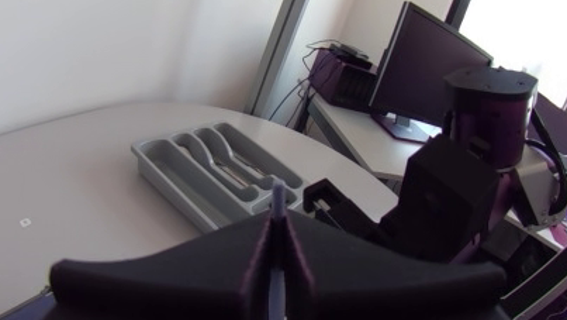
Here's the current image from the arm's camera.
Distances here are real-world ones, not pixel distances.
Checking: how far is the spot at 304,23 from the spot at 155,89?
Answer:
95.7 cm
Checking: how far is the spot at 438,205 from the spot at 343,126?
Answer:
112.7 cm
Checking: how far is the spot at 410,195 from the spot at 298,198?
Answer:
49.6 cm
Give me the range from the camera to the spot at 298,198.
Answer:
64.9 cm
